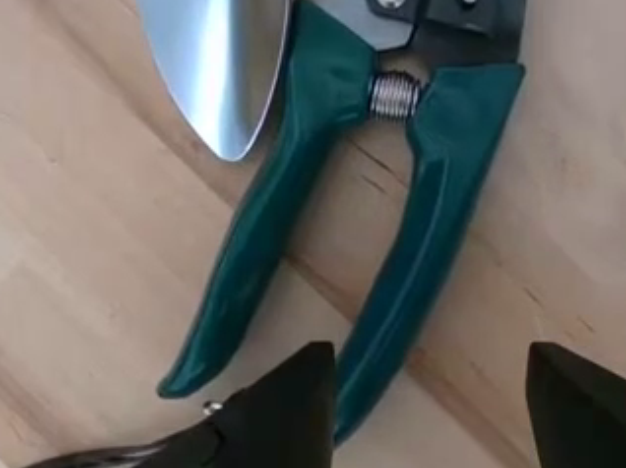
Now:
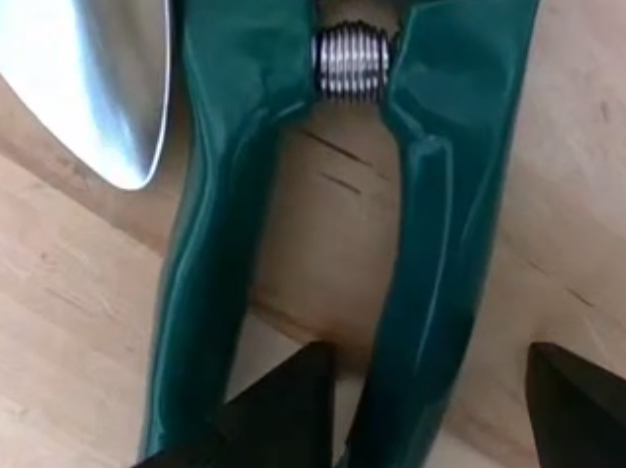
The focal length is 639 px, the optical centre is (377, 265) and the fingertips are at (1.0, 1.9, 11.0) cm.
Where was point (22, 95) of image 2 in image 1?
[174, 87]
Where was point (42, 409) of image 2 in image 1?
[125, 314]
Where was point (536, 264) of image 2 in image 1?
[502, 264]
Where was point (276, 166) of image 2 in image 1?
[326, 160]
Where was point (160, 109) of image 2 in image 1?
[264, 105]
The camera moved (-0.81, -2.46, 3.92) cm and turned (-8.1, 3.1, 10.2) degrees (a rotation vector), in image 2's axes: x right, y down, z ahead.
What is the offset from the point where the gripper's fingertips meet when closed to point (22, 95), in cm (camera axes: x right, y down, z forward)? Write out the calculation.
Match in image 1: (174, 87)
Lens distortion: small
Corrected for the turn = (174, 87) rotated by (8.1, -3.1, -10.2) degrees = (86, 26)
Shift in y = 26 − 95 = -69 px
Pixels from centre = 26 − 265 = -239 px
Depth = (focal length × move down − pixels from centre × move ahead) ÷ shift = (639 × (-2.46) − (-239) × 3.92) ÷ (-69) = (-1571.94 − (-936.88)) ÷ (-69) = -635.06 ÷ (-69) = 9.2 cm
Right of the camera = (x − centre x) × depth ÷ focal length = (22 − 377) × 9.2 ÷ 639 = -5.1 cm
Down from the camera = (y − centre y) × depth ÷ focal length = (95 − 265) × 9.2 ÷ 639 = -2.4 cm
From the fingertips = (right, down, depth) − fingertips = (-5.1, -2.4, 9.2) − (1.0, 1.9, 11.0) = (-6.1, -4.3, -1.8) cm
Between the fingers? no
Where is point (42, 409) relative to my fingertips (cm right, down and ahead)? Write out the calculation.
Match in image 1: (125, 314)
Lens distortion: small
Corrected for the turn = (125, 314) rotated by (8.1, -3.1, -10.2) degrees = (91, 272)
Shift in y = 272 − 409 = -137 px
Pixels from centre = 272 − 265 = 7 px
Depth = (focal length × move down − pixels from centre × move ahead) ÷ shift = (639 × (-2.46) − 7 × 3.92) ÷ (-137) = (-1571.94 − 27.44) ÷ (-137) = -1599.38 ÷ (-137) = 11.7 cm
Right of the camera = (x − centre x) × depth ÷ focal length = (42 − 377) × 11.7 ÷ 639 = -6.1 cm
Down from the camera = (y − centre y) × depth ÷ focal length = (409 − 265) × 11.7 ÷ 639 = 2.6 cm
From the fingertips = (right, down, depth) − fingertips = (-6.1, 2.6, 11.7) − (1.0, 1.9, 11.0) = (-7.1, 0.7, 0.7) cm
Between the fingers? no
